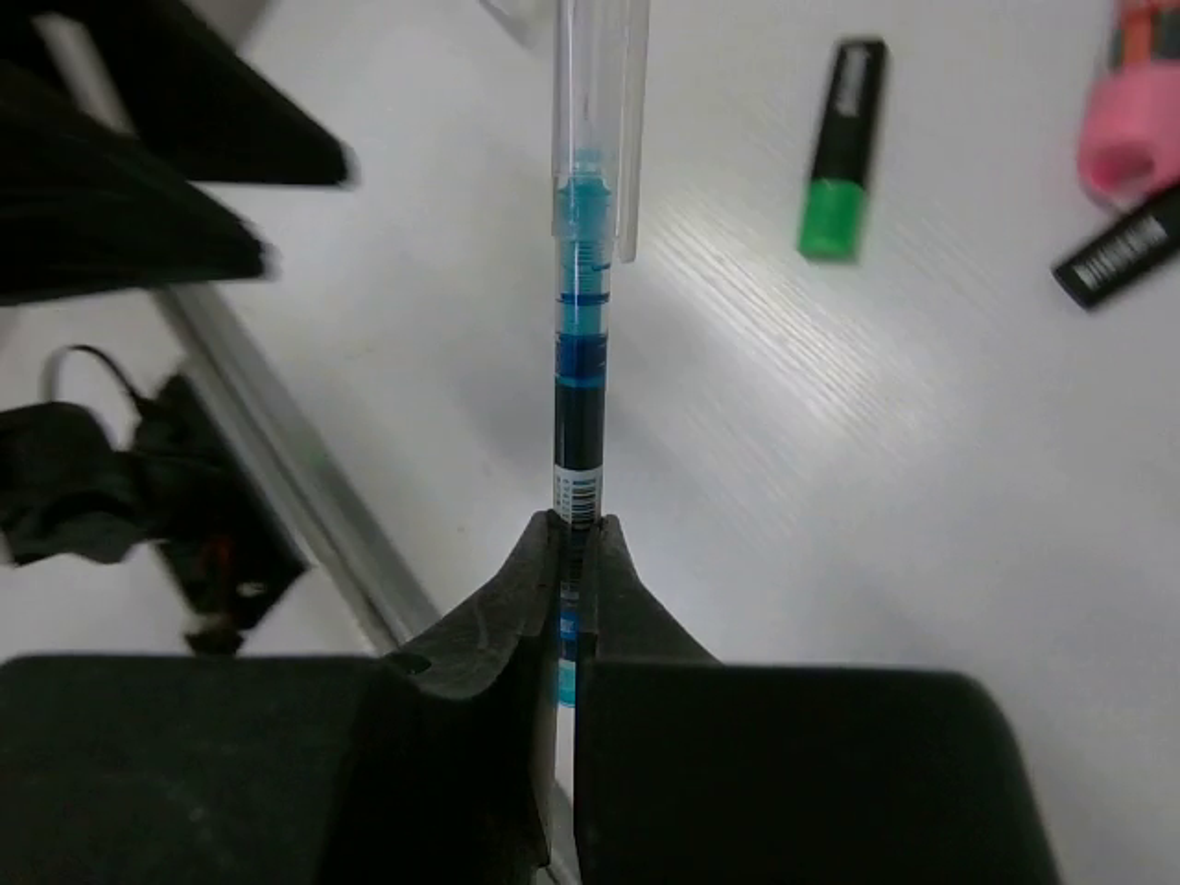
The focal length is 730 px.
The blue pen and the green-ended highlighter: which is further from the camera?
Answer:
green-ended highlighter
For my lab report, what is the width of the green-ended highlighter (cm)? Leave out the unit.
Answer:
2.6
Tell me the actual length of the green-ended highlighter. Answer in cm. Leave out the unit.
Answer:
10.6
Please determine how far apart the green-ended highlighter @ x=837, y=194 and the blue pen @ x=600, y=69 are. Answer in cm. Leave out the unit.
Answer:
26.2
